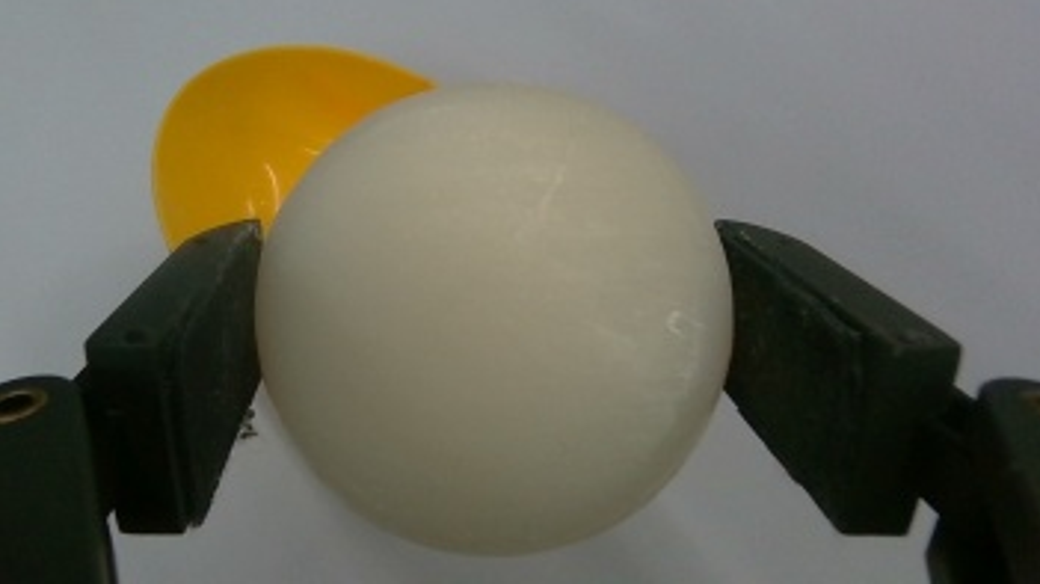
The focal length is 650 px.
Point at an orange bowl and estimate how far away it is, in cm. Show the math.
Pixel: (253, 140)
Edges: (157, 214), (348, 50)
Size in the image = sqrt((348 - 157)^2 + (214 - 50)^2) = 252 px
Actual size ≈ 6.3 cm
Depth = focal length * actual size / size in the image = 650 * 6.3 / 252 = 16.2 cm
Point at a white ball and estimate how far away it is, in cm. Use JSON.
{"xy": [493, 318], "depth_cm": 8.1}
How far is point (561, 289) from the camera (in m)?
0.082
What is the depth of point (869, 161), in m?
0.190
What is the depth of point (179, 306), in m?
0.072
